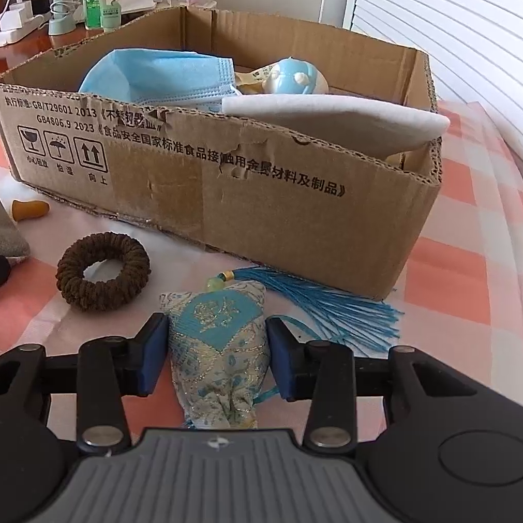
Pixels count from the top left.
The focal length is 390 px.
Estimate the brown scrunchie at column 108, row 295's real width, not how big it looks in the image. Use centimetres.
Approximately 4.6 cm.
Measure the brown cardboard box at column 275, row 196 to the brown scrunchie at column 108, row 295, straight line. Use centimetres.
About 8.7 cm.
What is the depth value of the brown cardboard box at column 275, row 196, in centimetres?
Estimated at 16.1 cm.
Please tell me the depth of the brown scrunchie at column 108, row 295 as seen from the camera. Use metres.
Approximately 0.172 m.
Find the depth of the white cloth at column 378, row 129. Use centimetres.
The depth is 14.7 cm.
